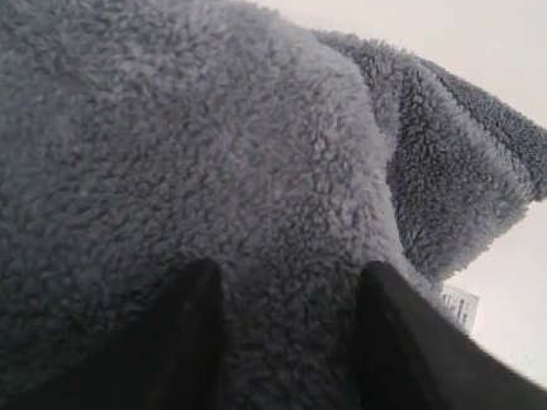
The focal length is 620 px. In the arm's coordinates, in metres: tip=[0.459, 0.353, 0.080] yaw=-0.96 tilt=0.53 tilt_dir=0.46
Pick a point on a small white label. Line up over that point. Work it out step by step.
Small white label: pixel (460, 308)
Spot straight below the gripper: (288, 340)
Gap right in the image ≈ 0.023 m
Gap up in the image ≈ 0.008 m
Image right, in the arm's axes = (cos(yaw), sin(yaw)) = (cos(-0.96), sin(-0.96)) = (0.574, -0.819)
Image up, in the arm's axes = (-sin(yaw), cos(yaw)) = (0.819, 0.574)
Move = gap right × image right + gap up × image up = 0.023 × (0.574, -0.819) + 0.008 × (0.819, 0.574) = (0.020, -0.014) m
Target = tip + move = (0.459, 0.353) + (0.020, -0.014) = (0.479, 0.339) m
Distance to move = √(0.020² + (-0.014)²) = 0.024 m
Lined up to begin with (within 0.02 m)? 0.024 ≥ 0.02, so no
